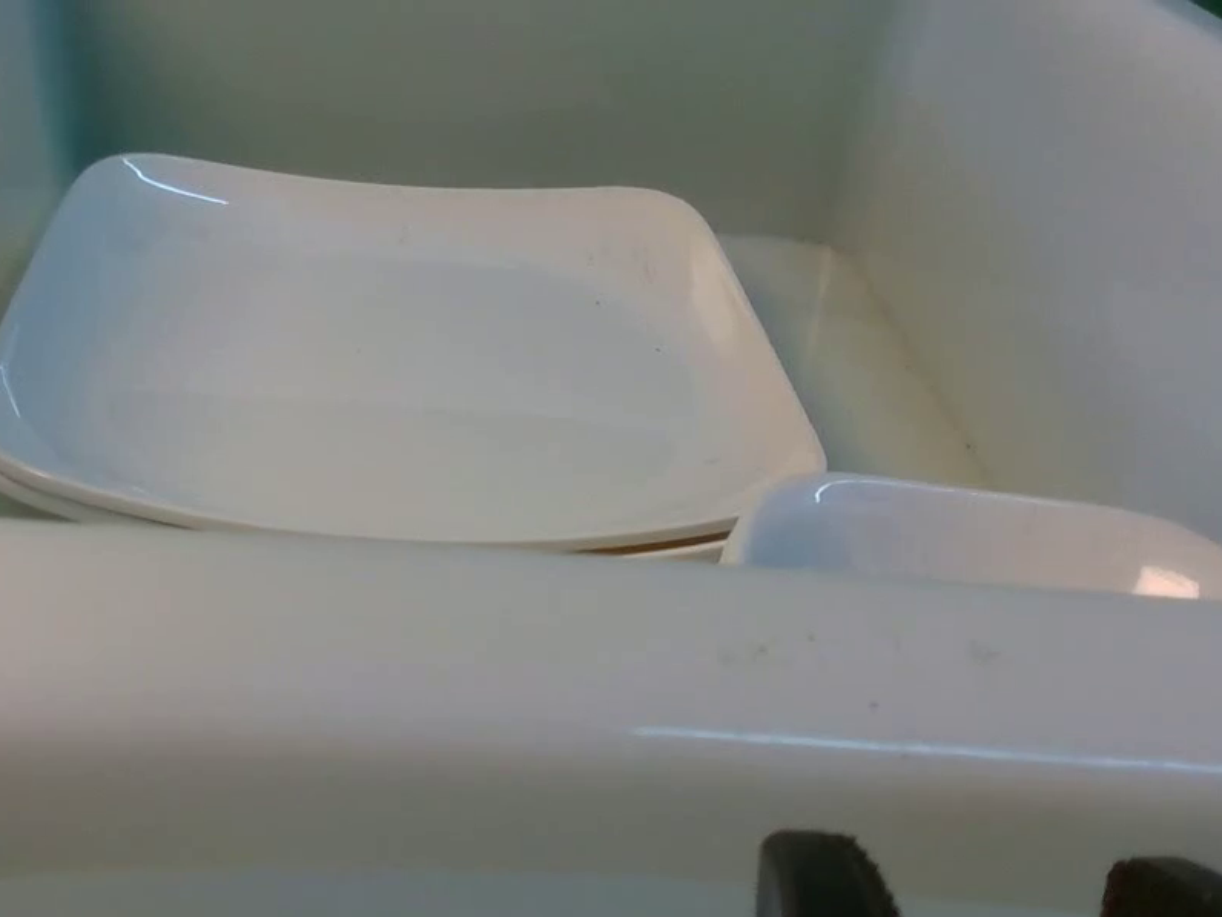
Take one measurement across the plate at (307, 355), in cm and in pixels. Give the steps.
Physical size ≈ 22.5 cm
Opposite edges: (0, 329), (787, 384)
Apparent size = √((787 - 0)² + (384 - 329)²) = 789 px
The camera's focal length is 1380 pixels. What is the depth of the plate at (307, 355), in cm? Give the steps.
Distance = focal length · physical size / apparent size = 1380 · 22.5 / 789 = 39.4 cm
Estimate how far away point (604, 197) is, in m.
0.498
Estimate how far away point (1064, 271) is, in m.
0.402
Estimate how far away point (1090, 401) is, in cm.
38.4
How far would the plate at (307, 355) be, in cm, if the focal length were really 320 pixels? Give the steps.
Distance = focal length · physical size / apparent size = 320 · 22.5 / 789 = 9.1 cm
